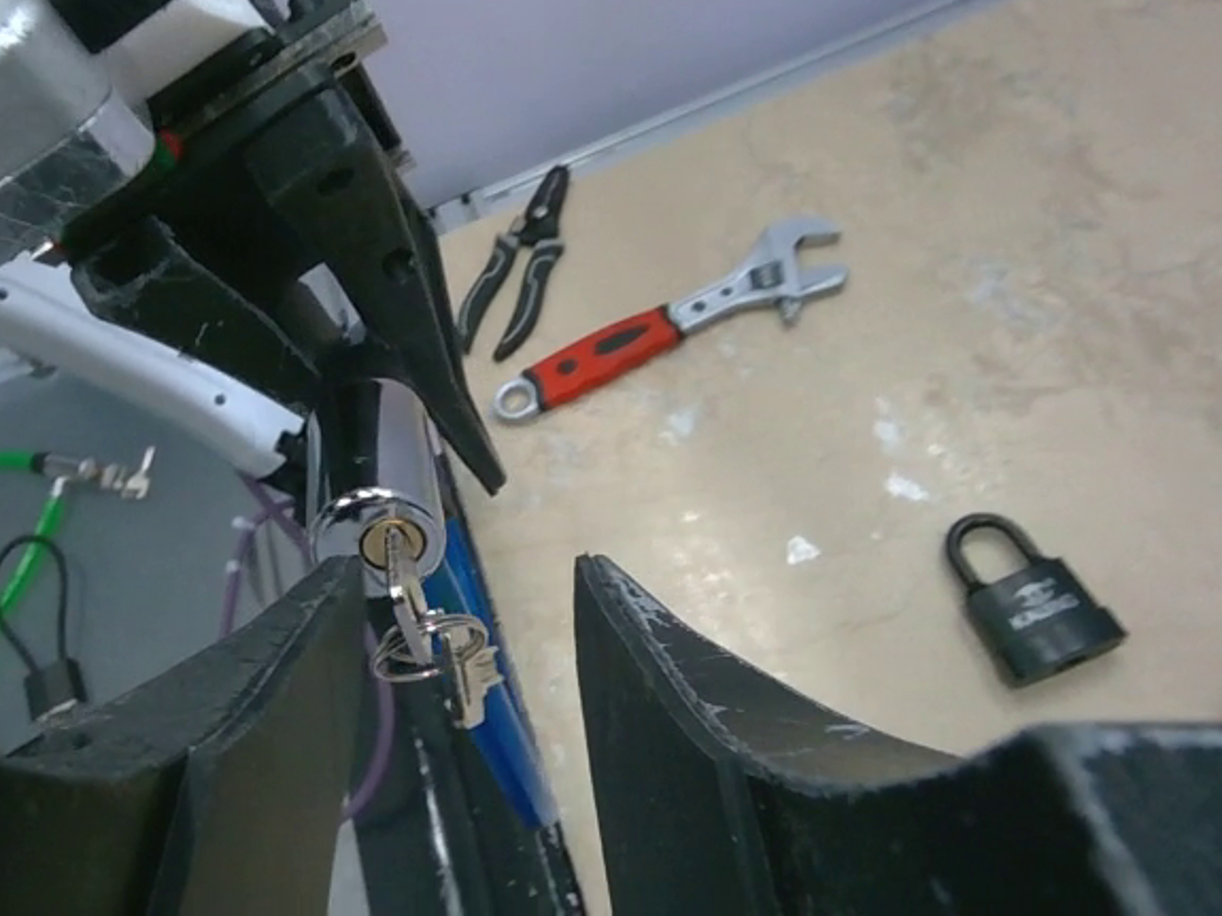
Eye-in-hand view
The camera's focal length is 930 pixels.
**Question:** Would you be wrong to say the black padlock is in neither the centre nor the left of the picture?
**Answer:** no

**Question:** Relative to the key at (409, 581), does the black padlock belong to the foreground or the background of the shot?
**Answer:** the background

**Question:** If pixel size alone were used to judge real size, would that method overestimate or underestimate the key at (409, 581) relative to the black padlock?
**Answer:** overestimate

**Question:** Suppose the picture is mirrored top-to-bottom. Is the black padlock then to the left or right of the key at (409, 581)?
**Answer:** right

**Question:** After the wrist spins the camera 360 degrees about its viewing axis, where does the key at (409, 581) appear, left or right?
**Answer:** left

